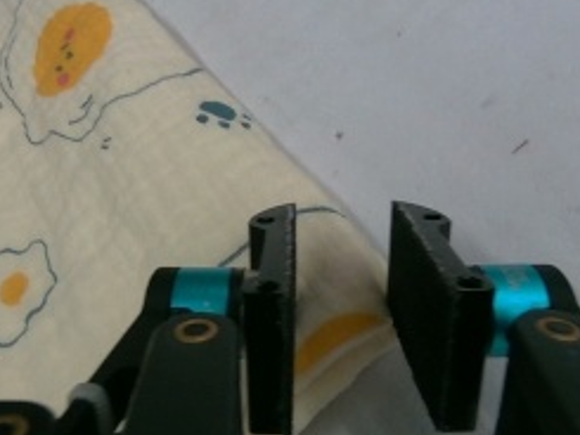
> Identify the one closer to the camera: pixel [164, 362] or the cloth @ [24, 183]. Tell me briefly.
Pixel [164, 362] is closer to the camera.
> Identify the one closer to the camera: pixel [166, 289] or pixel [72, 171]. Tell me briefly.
Pixel [166, 289] is closer to the camera.
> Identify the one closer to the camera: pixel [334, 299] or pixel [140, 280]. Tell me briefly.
Pixel [334, 299] is closer to the camera.
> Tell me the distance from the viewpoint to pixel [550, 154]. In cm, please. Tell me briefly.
11.5 cm from the camera.
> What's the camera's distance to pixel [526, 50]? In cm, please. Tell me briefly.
12.9 cm.
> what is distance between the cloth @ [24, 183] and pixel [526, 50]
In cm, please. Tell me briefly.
It's about 15.6 cm.
